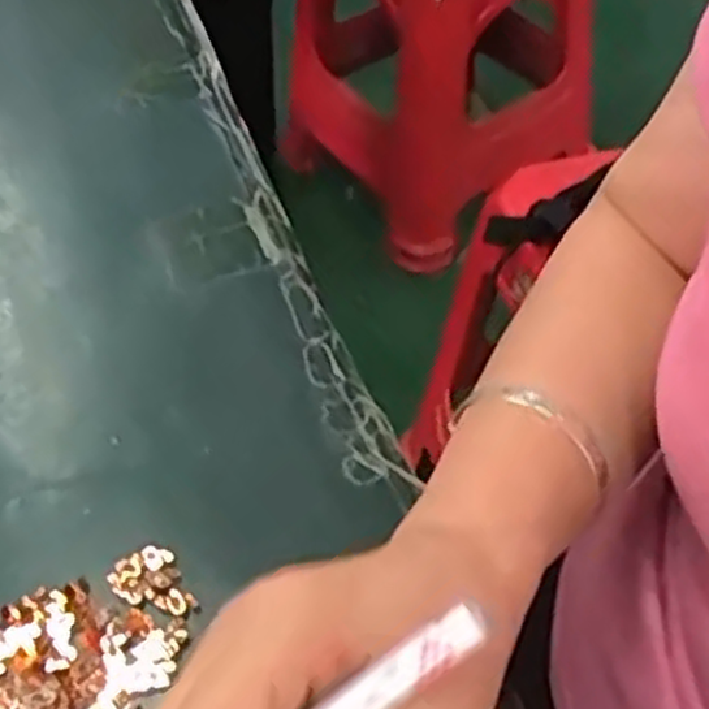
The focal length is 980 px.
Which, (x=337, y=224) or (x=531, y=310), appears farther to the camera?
(x=337, y=224)

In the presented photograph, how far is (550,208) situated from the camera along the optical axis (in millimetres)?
825

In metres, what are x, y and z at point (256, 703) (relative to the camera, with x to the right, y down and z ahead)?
(-0.022, 0.079, 0.219)

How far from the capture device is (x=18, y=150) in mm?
508

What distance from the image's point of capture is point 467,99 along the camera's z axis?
4.367ft

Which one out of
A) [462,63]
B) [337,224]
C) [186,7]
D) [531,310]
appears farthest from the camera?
[337,224]

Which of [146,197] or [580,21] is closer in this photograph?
[146,197]

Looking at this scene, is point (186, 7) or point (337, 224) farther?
point (337, 224)

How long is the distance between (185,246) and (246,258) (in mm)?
29

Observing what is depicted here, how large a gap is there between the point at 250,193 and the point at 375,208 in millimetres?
1209

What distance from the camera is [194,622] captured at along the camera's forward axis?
32.4 centimetres

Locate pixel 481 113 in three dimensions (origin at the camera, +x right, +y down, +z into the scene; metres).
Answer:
(0.173, -0.326, 1.357)

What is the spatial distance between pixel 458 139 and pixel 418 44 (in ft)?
0.55

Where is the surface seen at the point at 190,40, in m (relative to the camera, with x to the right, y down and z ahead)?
(-0.090, -0.172, 0.551)

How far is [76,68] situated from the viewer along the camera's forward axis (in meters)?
0.55

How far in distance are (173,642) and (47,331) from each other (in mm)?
154

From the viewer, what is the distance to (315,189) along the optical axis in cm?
162.5

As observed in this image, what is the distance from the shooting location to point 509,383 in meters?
0.34

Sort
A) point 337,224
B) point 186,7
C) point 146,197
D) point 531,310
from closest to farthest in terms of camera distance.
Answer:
point 531,310, point 146,197, point 186,7, point 337,224

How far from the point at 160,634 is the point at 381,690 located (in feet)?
0.39

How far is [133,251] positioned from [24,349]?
0.07 metres

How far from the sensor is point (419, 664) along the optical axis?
0.22 metres

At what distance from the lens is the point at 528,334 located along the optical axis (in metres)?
0.36
